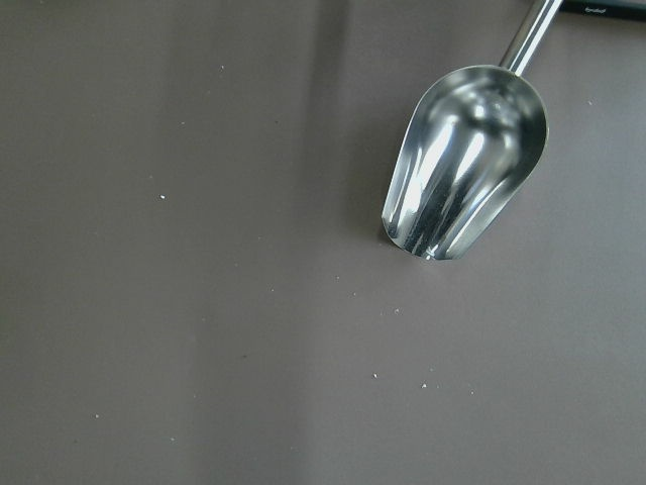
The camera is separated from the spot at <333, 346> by 37.9 cm.
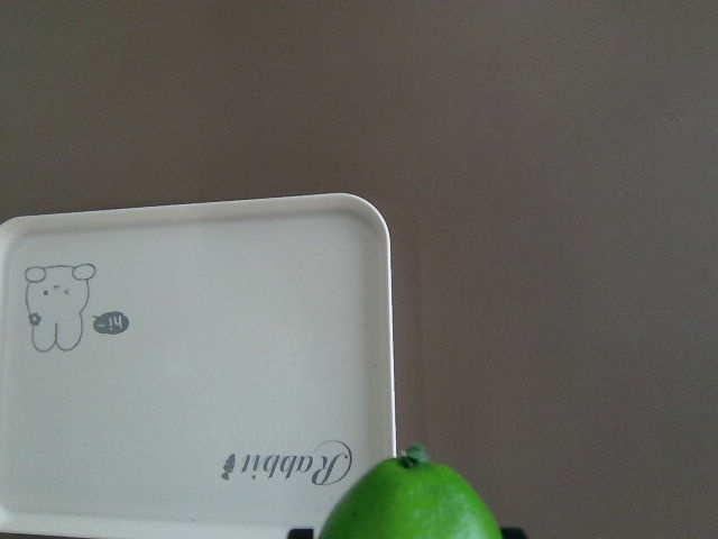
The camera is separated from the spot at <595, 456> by 30.3 cm.
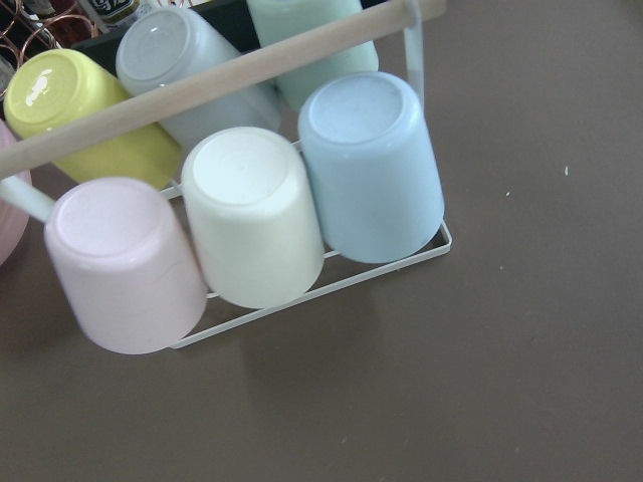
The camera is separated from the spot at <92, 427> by 37.7 cm.
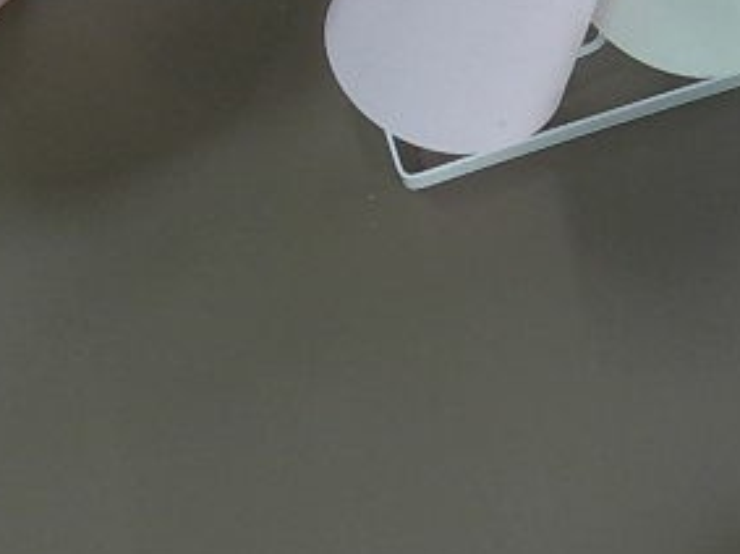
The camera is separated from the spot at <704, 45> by 34.0 cm.
